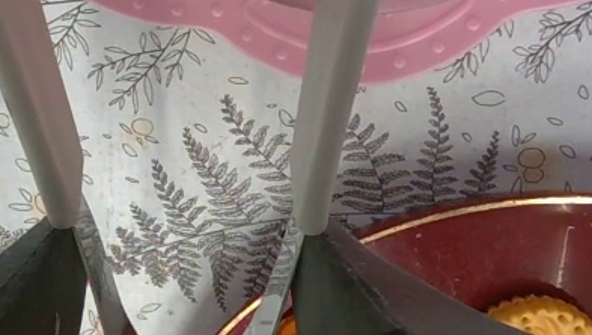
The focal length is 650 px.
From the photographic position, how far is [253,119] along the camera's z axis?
0.240m

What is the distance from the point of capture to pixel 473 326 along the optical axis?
84 mm

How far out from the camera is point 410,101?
0.238 metres

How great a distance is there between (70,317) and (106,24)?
13.7 centimetres

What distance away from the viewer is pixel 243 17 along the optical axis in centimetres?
21.2

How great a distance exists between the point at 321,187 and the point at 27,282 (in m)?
0.052

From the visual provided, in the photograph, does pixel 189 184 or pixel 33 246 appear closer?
pixel 33 246

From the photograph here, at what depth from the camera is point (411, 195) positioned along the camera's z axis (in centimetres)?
24.9

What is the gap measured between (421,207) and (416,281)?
0.505ft

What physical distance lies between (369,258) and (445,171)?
143 millimetres

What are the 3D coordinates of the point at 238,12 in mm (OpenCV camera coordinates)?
(-19, -51, 212)

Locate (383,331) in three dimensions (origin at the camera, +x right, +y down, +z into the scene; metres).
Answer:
(0.010, 0.019, 0.081)

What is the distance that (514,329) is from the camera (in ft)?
0.282

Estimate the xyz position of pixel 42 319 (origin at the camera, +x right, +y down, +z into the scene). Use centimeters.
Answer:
(-3.9, 2.4, 9.8)

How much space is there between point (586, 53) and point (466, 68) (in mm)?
38

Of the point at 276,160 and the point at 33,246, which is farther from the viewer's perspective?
the point at 276,160

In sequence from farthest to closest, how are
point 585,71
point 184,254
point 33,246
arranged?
1. point 184,254
2. point 585,71
3. point 33,246

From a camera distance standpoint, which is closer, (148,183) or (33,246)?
(33,246)

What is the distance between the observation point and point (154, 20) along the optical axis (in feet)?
0.684

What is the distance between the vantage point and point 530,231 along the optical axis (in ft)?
0.808

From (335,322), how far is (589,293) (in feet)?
0.607

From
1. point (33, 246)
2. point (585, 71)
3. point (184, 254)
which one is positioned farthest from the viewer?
point (184, 254)

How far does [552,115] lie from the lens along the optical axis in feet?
0.785
